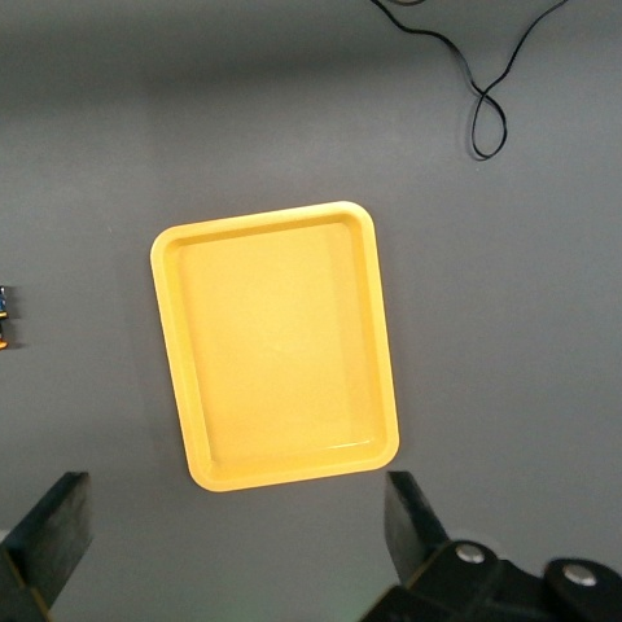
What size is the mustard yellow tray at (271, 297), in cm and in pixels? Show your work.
True span ~ 33.4 cm
Edges: (258, 213), (297, 480)
Span in pixels = sqrt((297 - 258)**2 + (480 - 213)**2) = 270 px
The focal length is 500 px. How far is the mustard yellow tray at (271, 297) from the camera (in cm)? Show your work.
Depth = focal length * true span / span in pixels = 500 * 33.4 / 270 = 61.9 cm
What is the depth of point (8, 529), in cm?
67.2
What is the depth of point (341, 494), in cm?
66.1
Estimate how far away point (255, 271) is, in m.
0.618
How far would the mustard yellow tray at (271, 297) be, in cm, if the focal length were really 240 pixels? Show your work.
Depth = focal length * true span / span in pixels = 240 * 33.4 / 270 = 29.7 cm
